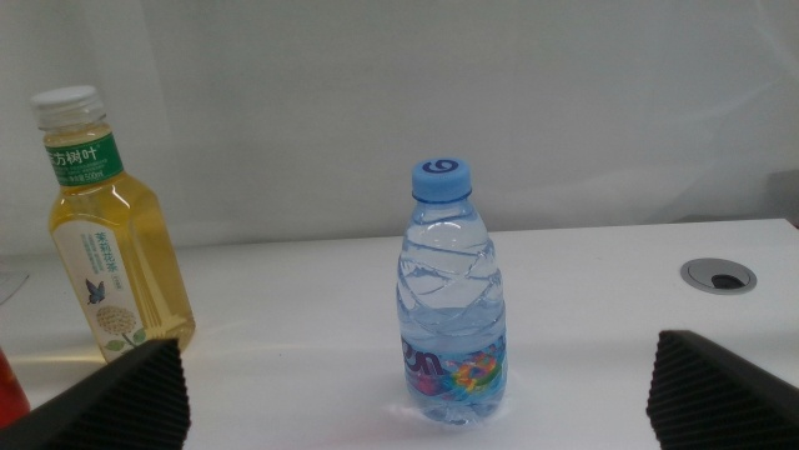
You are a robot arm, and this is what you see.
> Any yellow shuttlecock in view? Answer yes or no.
no
